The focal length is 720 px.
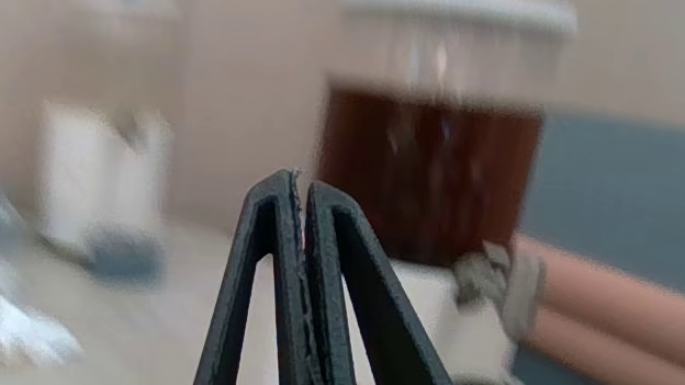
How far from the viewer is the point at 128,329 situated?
0.964 metres

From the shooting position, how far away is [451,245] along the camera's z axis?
596mm

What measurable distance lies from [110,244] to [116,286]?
9.3 centimetres

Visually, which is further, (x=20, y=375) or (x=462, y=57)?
(x=20, y=375)

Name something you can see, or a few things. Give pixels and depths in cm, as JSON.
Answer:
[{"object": "dispenser", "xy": [430, 174], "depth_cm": 58.4}]

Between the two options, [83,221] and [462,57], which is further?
[83,221]

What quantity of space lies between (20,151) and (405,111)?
3.173ft

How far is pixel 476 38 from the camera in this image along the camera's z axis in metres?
0.562

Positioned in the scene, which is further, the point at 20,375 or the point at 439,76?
the point at 20,375

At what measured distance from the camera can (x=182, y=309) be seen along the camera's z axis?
106.0 cm

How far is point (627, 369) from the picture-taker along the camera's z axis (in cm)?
144.6

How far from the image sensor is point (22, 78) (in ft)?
4.143

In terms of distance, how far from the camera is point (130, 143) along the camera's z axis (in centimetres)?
114.8

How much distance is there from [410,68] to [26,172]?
3.239 ft

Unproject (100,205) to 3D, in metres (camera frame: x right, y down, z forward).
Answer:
(-0.413, 0.022, 1.172)

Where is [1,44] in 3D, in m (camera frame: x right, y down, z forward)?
(-0.618, -0.272, 1.230)

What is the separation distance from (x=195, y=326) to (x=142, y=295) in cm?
14.0

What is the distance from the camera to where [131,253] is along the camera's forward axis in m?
1.152
